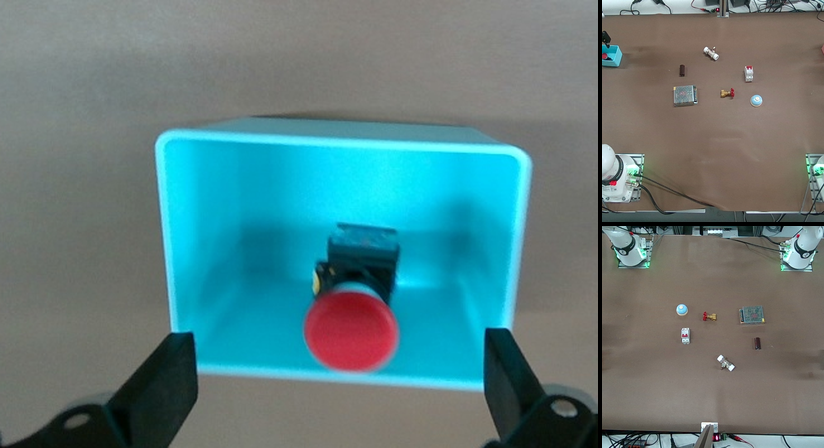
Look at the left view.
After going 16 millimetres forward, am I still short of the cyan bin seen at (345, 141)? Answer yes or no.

yes

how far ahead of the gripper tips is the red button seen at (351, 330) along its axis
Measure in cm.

3.2 centimetres

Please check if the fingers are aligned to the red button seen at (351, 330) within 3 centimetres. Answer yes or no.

yes

